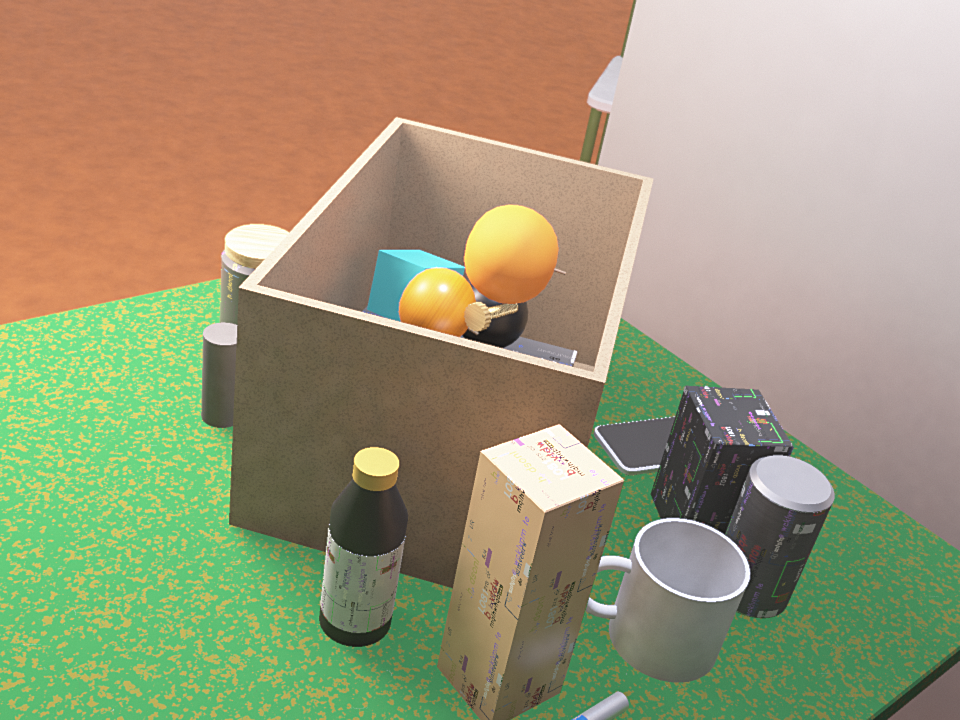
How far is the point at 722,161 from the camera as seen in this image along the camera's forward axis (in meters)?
1.338

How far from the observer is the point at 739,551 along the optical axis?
79.6 cm

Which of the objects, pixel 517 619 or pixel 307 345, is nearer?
pixel 517 619

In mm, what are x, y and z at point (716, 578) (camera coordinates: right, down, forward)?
(183, 169, 823)

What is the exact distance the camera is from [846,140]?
120.0cm

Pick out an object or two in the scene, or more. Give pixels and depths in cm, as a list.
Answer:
- can [777, 529]: 80.8 cm
- box [526, 570]: 65.0 cm

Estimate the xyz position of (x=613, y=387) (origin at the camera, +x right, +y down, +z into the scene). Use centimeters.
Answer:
(14.0, 2.9, 111.6)

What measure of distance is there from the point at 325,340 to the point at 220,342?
20.2cm

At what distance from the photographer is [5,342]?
1.012 m

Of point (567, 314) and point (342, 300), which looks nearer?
point (342, 300)

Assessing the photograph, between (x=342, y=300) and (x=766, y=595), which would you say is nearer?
(x=766, y=595)

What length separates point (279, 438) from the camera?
79.8 cm

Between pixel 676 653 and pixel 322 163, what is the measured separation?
8.304 feet

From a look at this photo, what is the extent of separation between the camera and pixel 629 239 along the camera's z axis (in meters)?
0.905

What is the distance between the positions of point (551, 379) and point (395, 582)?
18.6 cm

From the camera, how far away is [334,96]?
3577 mm

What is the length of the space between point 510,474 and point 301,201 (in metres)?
2.338

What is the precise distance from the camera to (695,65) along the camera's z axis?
1.335m
